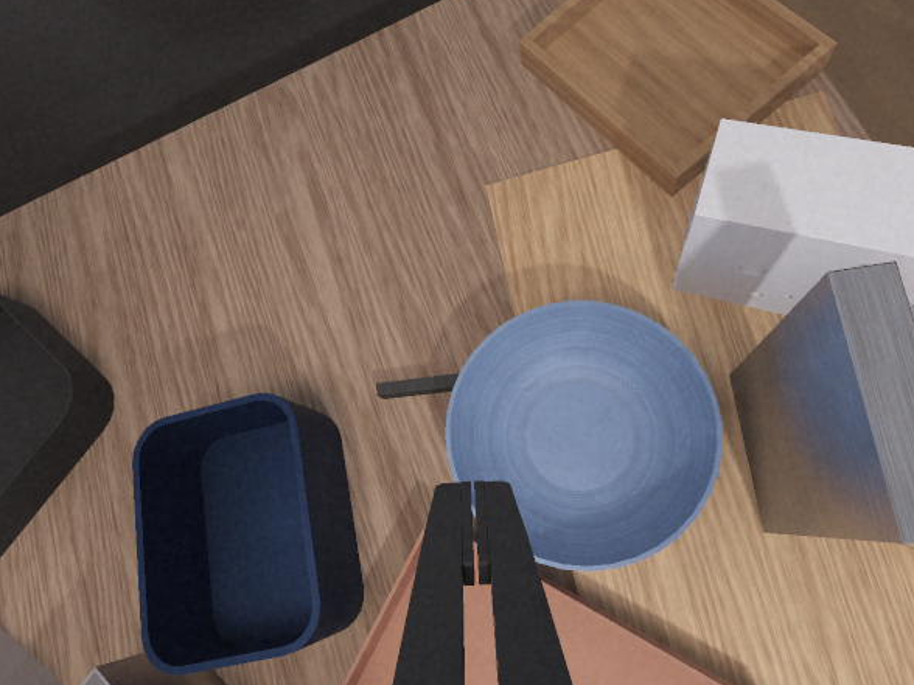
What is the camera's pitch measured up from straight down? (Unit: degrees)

19

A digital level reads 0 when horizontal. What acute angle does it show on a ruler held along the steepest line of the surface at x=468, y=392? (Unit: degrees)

60

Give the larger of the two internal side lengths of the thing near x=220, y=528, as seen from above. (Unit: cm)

15

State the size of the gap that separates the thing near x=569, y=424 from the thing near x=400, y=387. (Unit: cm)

2

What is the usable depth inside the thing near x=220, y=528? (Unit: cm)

7

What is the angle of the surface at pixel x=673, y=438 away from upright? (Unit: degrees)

48

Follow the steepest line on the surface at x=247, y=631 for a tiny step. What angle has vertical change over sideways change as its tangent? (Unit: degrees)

0

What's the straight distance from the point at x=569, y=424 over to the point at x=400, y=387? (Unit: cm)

13

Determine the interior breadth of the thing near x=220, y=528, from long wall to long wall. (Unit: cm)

11

